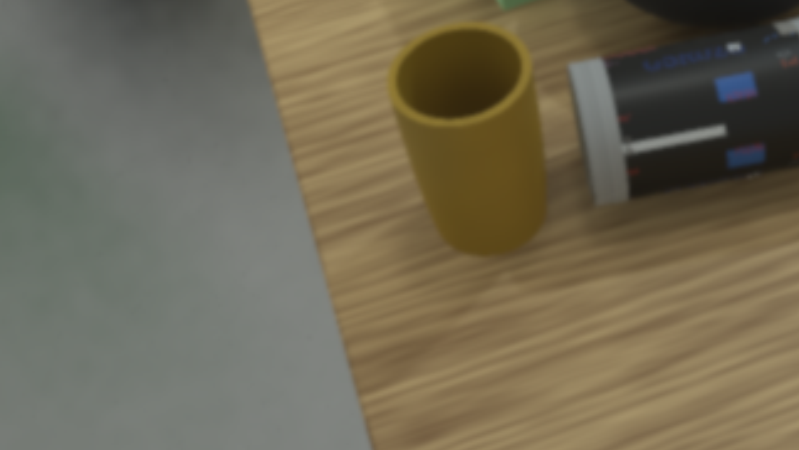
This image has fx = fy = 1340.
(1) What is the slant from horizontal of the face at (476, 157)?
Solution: ~89 degrees
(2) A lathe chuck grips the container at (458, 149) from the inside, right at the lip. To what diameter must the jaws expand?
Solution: ~0.053 m
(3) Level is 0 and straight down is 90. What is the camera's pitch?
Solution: ~49 degrees
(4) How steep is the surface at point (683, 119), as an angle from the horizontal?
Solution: ~46 degrees
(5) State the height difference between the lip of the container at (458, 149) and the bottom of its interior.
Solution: ~0.085 m
